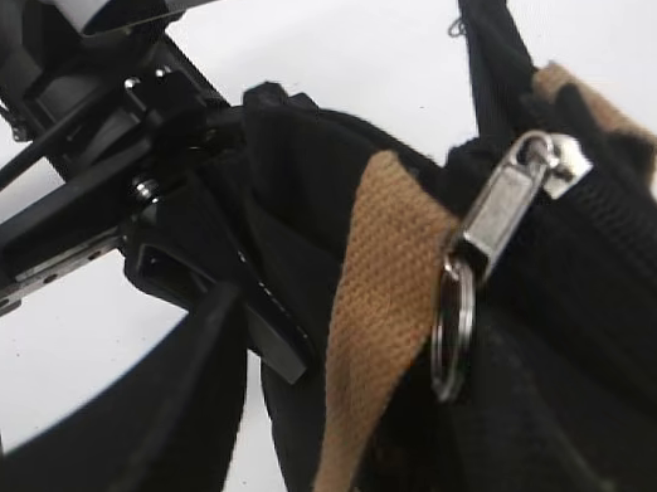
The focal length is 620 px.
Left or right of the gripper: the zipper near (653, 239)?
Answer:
Right.
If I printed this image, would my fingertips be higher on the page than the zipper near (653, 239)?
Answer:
No.
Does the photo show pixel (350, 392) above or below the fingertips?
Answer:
Below.
